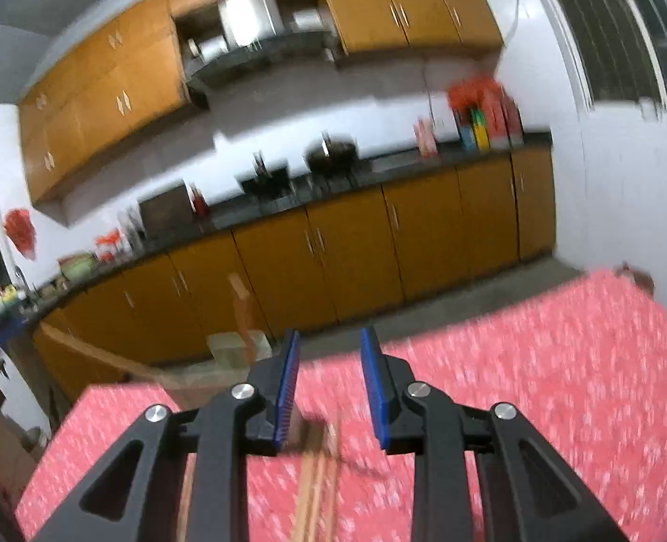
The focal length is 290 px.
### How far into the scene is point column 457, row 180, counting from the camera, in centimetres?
The depth is 133.8 centimetres.

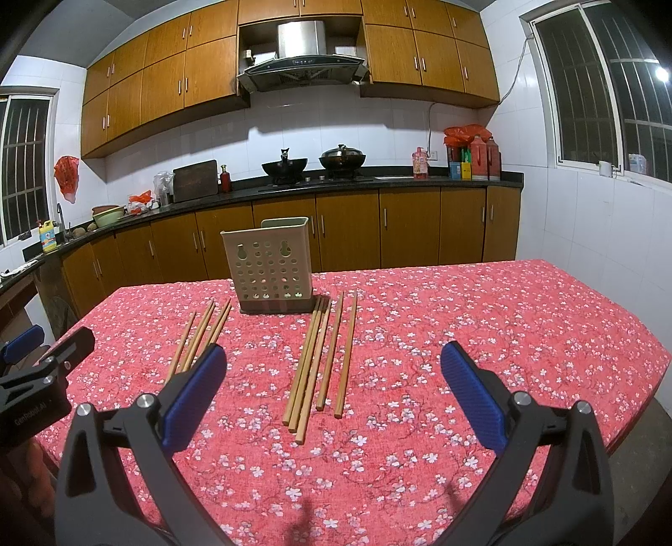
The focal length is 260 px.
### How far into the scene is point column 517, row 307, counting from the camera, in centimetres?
The depth is 36.3 centimetres.

